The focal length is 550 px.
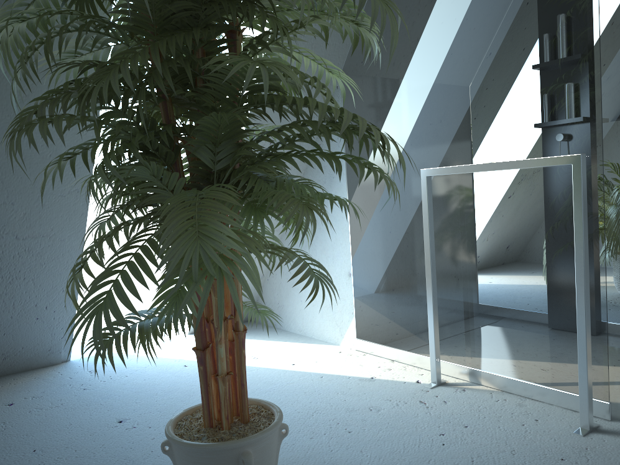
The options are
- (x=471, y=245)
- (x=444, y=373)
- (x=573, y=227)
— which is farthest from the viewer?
(x=444, y=373)

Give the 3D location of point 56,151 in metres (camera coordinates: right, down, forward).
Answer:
(-0.98, -0.31, 2.14)

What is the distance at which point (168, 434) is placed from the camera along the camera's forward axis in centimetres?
128

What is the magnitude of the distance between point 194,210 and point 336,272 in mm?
1689

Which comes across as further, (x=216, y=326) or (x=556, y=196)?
(x=556, y=196)

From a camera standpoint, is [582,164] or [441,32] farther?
[441,32]

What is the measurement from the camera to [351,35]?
56.6 inches

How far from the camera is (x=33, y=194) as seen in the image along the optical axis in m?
2.20

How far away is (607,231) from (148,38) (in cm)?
242

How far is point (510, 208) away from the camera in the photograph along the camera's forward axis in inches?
78.6

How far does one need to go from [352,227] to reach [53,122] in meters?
1.82

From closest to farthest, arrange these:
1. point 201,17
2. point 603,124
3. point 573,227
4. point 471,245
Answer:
point 201,17 < point 573,227 < point 471,245 < point 603,124

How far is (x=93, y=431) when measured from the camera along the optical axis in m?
1.97

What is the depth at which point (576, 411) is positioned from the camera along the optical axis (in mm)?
1864

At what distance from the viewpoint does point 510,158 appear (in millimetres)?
1977

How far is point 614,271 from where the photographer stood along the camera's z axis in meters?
2.70

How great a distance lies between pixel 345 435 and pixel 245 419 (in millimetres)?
573

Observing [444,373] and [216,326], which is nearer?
[216,326]

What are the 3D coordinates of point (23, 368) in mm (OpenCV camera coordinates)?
(-1426, 679, 2751)

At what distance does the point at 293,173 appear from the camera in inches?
115

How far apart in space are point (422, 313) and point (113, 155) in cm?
163

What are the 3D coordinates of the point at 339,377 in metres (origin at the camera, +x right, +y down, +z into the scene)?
(0.13, 0.62, 2.36)

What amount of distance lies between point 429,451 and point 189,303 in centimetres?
96
